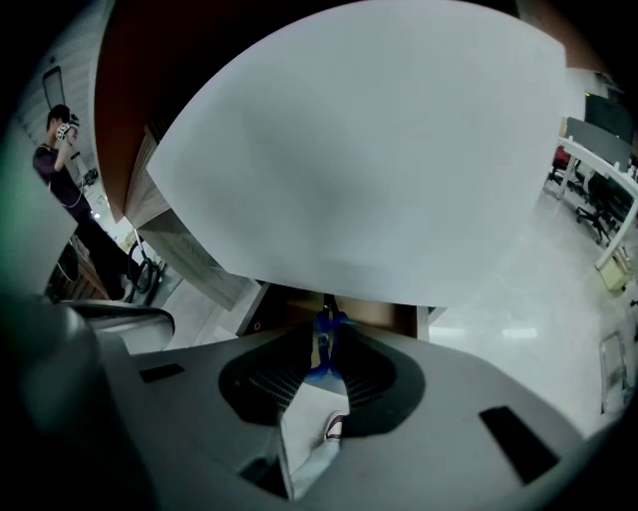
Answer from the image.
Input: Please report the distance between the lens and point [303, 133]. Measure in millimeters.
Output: 38mm
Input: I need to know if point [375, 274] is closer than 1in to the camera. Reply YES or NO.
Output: NO
